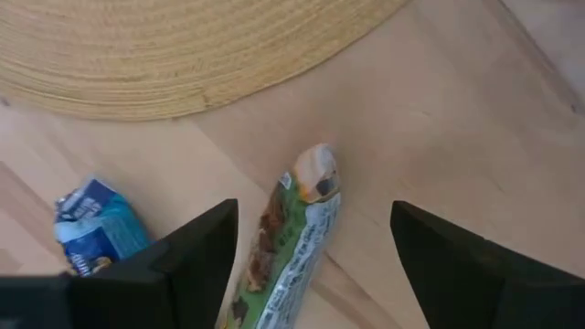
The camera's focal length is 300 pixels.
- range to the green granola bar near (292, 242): 0.108 m
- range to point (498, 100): 0.109 m
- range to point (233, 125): 0.133 m
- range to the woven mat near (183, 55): 0.129 m
